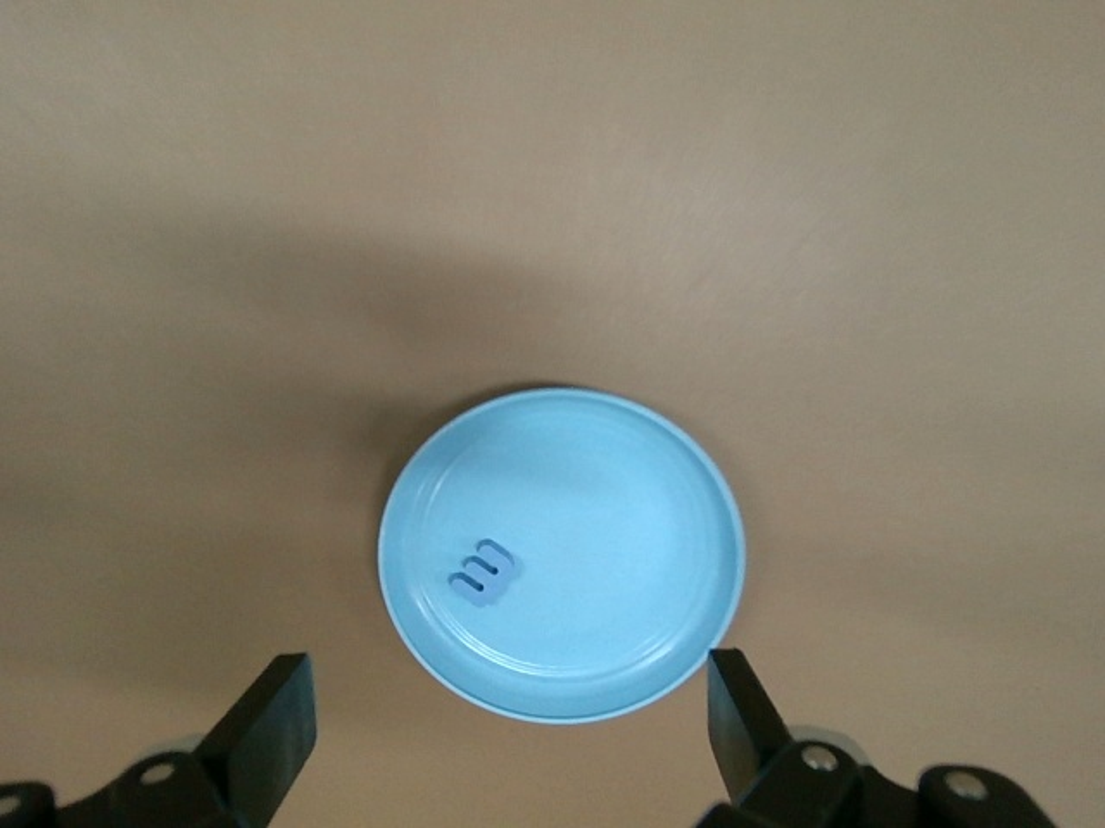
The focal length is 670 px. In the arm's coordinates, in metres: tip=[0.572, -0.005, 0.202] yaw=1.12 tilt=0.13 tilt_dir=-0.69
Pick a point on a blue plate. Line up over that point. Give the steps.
Blue plate: at (561, 535)
Going straight down, the gripper lands at: (543, 439)
Gap right in the image ≈ 0.009 m
Gap up in the image ≈ -0.057 m
Image right, in the arm's axes = (cos(yaw), sin(yaw)) = (cos(1.12), sin(1.12)) = (0.436, 0.900)
Image up, in the arm's axes = (-sin(yaw), cos(yaw)) = (-0.900, 0.436)
Move = gap right × image right + gap up × image up = 0.009 × (0.436, 0.900) + (-0.057) × (-0.900, 0.436) = (0.055, -0.017) m
Goal = tip + move = (0.572, -0.005) + (0.055, -0.017) = (0.627, -0.022) m
Length of the move = √(0.055² + (-0.017)²) = 0.058 m
Already lined up (within 0.02 m)? 0.058 ≥ 0.02, so no
